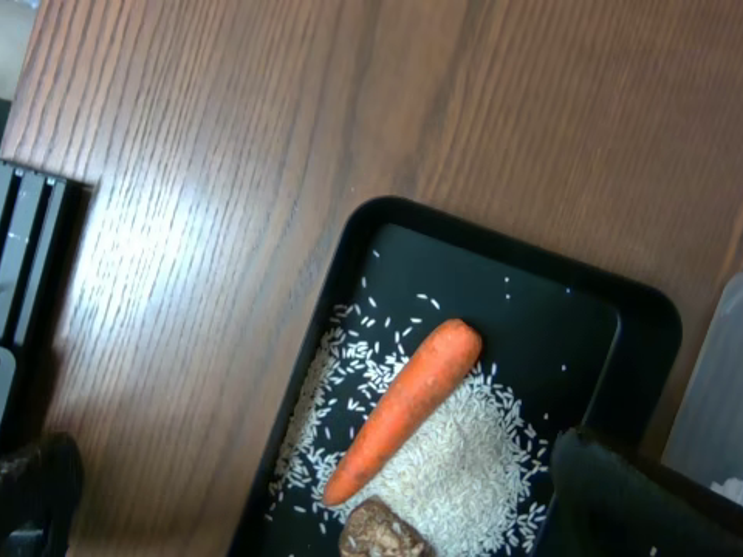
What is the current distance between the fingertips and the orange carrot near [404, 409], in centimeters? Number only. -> 19.9
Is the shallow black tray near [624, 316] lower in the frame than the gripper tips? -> no
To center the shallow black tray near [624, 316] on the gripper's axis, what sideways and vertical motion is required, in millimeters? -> right: 181 and down: 77
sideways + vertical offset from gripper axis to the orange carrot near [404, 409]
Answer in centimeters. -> right: 5.0 and down: 11.8
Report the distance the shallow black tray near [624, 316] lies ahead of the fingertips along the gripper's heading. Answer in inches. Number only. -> 7.3
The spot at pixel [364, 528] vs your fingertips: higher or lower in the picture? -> lower
